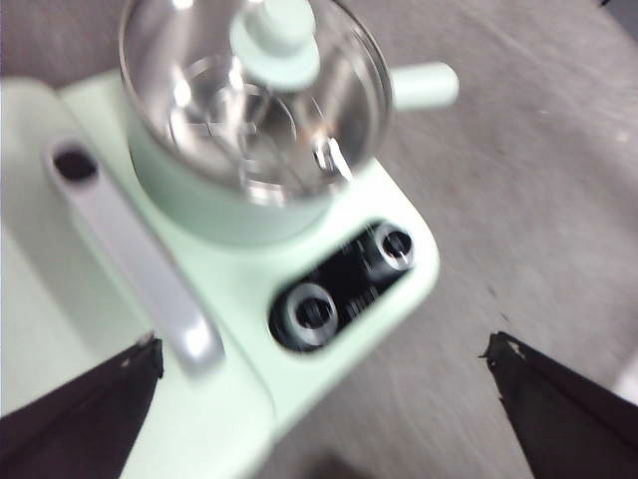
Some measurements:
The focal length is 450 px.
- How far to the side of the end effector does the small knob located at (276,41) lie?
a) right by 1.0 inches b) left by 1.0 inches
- b)
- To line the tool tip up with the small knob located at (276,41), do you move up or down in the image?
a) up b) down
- a)
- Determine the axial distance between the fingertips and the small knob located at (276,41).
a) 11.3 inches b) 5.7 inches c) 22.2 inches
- b)
